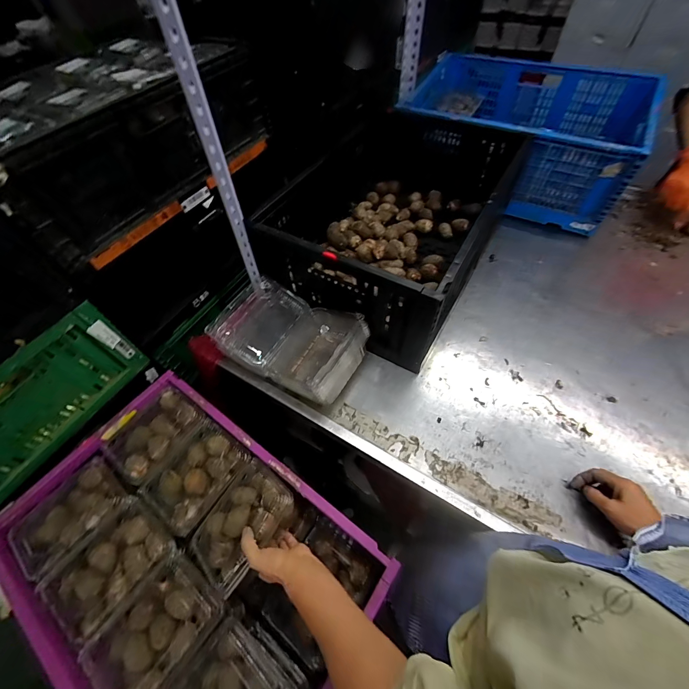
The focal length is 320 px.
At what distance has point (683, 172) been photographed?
77.0 cm

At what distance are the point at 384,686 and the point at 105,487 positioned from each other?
54.5cm

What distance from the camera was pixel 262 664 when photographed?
43.9 centimetres

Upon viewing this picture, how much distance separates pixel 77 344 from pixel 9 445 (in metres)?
0.210

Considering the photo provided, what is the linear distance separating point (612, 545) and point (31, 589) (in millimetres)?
875

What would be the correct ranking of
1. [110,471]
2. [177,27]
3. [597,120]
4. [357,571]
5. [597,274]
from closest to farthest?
[177,27]
[357,571]
[110,471]
[597,274]
[597,120]

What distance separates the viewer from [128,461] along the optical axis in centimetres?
59.7

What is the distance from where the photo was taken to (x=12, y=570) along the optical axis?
0.506m

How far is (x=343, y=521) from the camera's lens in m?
0.522

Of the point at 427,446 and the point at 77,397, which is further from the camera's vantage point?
the point at 77,397

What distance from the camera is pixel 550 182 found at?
0.813 m

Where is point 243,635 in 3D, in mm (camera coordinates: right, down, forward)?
(-144, 415, 461)

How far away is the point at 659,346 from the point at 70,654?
1.141m

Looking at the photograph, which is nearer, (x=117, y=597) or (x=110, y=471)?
(x=117, y=597)

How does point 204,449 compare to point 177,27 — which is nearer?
point 177,27

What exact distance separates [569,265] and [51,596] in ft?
3.926

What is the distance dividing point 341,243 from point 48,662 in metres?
0.855

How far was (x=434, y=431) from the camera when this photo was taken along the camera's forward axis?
58.9 centimetres

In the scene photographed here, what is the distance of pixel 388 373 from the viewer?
2.161 ft

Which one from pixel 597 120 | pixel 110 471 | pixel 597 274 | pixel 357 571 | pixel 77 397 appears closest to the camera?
pixel 357 571

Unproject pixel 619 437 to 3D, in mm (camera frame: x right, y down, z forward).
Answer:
(477, 161, 562)

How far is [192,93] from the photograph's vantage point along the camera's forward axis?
419mm

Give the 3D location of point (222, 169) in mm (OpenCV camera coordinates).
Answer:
(-188, -270, 499)
